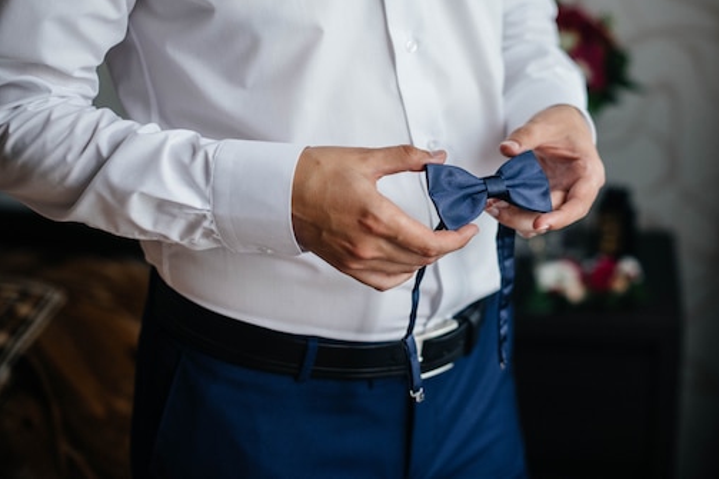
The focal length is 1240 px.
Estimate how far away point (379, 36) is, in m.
1.059
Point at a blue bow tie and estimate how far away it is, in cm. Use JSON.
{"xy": [462, 212], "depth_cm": 99.8}
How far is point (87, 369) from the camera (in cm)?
170.7
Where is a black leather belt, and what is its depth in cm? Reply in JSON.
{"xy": [296, 348], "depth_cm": 107.1}
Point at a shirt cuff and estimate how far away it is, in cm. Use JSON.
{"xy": [255, 196], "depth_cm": 97.7}
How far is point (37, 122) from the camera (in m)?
0.975
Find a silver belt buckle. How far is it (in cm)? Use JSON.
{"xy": [430, 335], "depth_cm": 113.0}
